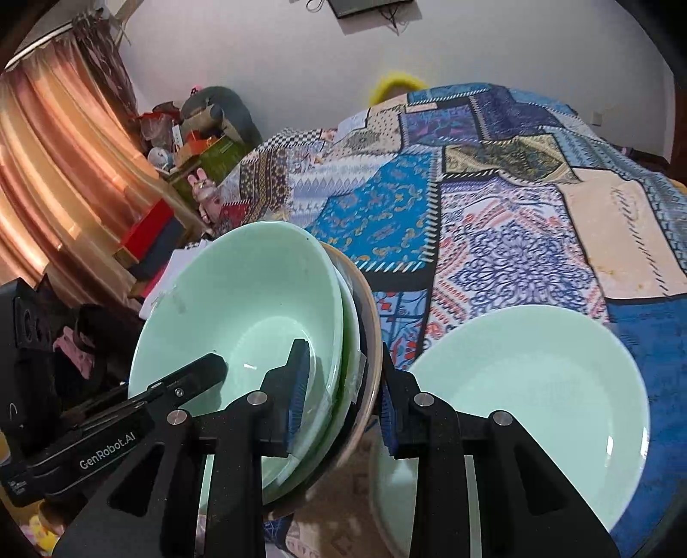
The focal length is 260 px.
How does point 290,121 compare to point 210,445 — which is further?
point 290,121

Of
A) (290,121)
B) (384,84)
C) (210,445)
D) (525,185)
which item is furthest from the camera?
(290,121)

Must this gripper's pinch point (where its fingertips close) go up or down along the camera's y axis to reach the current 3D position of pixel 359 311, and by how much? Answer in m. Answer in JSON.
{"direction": "up", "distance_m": 0.026}

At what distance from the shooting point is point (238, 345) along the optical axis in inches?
6.46

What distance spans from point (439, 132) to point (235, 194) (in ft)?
2.299

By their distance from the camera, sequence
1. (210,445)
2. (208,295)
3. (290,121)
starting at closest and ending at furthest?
(210,445) → (208,295) → (290,121)

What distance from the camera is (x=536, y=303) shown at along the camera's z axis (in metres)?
0.165

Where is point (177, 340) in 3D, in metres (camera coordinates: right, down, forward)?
(-0.105, 0.037, 0.152)

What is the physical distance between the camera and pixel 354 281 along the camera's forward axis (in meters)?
0.114

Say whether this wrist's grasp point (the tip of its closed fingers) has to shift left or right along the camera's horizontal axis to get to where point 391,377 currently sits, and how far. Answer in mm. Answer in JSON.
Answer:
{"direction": "right", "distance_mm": 18}

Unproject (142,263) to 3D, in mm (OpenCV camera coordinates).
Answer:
(-695, -79, 769)

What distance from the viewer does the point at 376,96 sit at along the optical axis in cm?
116.2

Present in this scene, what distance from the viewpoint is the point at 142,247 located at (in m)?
0.767

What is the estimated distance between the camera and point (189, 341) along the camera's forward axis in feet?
0.511

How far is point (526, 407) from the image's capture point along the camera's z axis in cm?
12.6

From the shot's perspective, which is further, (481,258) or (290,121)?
(290,121)

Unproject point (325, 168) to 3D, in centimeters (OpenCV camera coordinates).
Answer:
(-2.4, -25.7, 54.8)

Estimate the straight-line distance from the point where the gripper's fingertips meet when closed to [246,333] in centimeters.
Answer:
7.0

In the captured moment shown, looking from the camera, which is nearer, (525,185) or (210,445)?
(210,445)

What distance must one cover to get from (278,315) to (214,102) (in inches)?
66.24

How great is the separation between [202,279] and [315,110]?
5.071 ft

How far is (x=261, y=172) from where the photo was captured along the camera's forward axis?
0.839 meters

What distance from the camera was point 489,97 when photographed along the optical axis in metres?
0.466

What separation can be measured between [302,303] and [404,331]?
112 mm

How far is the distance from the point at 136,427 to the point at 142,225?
0.975 metres

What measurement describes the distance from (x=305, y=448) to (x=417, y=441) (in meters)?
0.035

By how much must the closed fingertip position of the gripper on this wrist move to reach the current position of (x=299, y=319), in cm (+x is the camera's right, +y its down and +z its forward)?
(-2.1, -1.7, 1.7)
